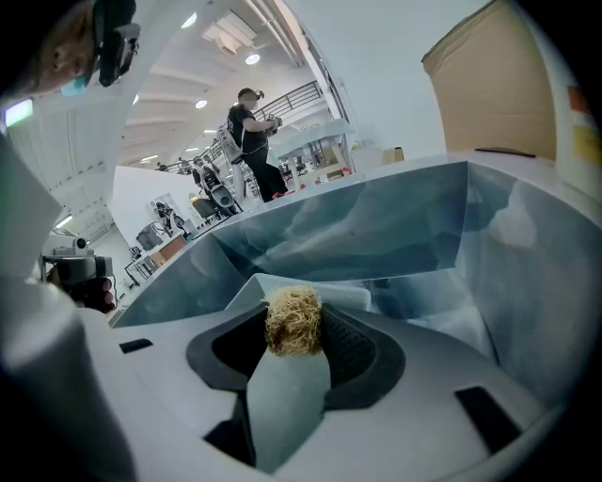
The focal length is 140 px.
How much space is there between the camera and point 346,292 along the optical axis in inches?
5.22

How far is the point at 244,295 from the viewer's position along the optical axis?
181mm

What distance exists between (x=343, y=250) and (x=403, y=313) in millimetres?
97

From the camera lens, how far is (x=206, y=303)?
6.87 inches

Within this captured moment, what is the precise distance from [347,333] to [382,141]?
1063 millimetres

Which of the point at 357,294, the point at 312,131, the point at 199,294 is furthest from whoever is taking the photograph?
the point at 312,131

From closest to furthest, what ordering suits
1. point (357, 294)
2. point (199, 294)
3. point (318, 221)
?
1. point (357, 294)
2. point (318, 221)
3. point (199, 294)

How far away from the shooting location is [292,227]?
16.1 centimetres

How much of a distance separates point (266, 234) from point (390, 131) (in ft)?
2.698

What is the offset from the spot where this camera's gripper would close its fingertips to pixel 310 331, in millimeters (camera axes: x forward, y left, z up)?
(-21, -14, -13)

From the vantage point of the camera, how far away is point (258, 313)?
78mm

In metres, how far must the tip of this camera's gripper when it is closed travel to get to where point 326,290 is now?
0.052

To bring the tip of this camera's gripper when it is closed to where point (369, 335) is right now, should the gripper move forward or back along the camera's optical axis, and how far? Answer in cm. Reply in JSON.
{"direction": "back", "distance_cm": 5.4}

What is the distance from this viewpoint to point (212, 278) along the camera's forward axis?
19.5 centimetres

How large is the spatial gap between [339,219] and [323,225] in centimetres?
1.8

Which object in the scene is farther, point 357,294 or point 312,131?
point 312,131

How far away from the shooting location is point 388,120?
0.533 metres

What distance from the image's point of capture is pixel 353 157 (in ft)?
2.613

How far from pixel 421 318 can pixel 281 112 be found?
7143mm

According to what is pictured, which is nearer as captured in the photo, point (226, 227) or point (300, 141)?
point (226, 227)

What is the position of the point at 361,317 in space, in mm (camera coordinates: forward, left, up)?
(68, -34, -45)

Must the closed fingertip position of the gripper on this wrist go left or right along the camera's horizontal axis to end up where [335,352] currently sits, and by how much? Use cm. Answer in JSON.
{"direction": "right", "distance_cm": 2.9}

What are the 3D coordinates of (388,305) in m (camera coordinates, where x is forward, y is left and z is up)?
(0.136, -0.099, -0.080)

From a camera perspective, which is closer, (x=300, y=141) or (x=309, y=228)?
(x=309, y=228)

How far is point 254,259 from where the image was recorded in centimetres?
21.1

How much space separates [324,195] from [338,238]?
5.0 cm

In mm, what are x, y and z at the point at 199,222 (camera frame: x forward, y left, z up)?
(4691, 3753, 467)
